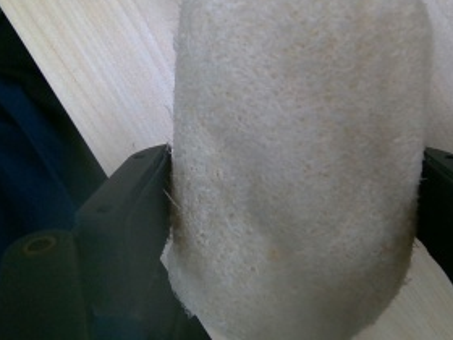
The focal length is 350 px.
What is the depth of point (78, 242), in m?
0.07
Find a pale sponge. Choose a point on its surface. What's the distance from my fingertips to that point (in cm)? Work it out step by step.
Where the fingertips would meet: at (286, 165), depth ≈ 11.2 cm
Pale sponge: at (300, 146), depth ≈ 6.9 cm
Forward = object depth - fingertip depth = 6.9 - 11.2 = -4.3 cm
Right of the fingertips ≈ -0.1 cm
Down from the fingertips ≈ -0.6 cm
Total distance = √(forward² + right² + down²) = √((-4.3)² + (-0.1)² + (-0.6)²) = 4.3 cm
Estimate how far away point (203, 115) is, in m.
0.07
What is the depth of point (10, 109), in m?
0.25
